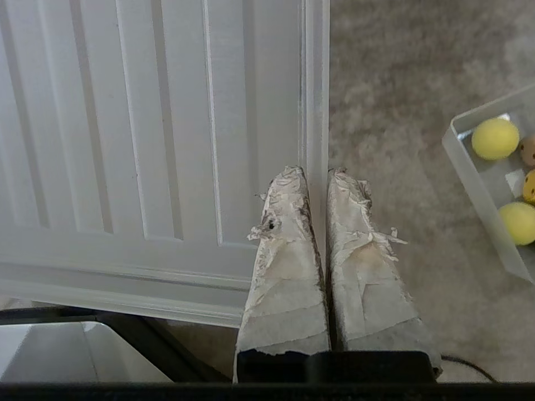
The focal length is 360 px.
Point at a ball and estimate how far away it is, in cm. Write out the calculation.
Location: (495, 138)
Opposite edges: (495, 118), (495, 160)
Apparent span = 160 - 118 = 42 px
True span: about 6.3 cm
Depth = focal length * true span / apparent span = 360 * 6.3 / 42 = 54.0 cm
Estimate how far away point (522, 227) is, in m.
0.517
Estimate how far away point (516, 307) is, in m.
0.558
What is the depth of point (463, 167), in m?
0.549
